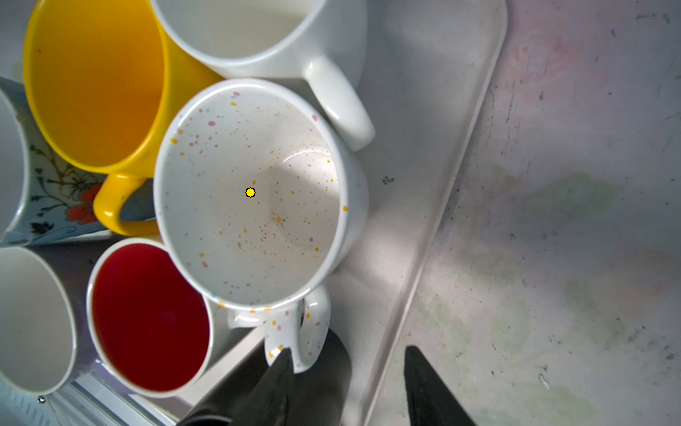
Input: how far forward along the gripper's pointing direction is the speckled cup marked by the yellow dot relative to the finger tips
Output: 9.6 cm
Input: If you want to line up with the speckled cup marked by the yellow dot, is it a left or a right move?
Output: left
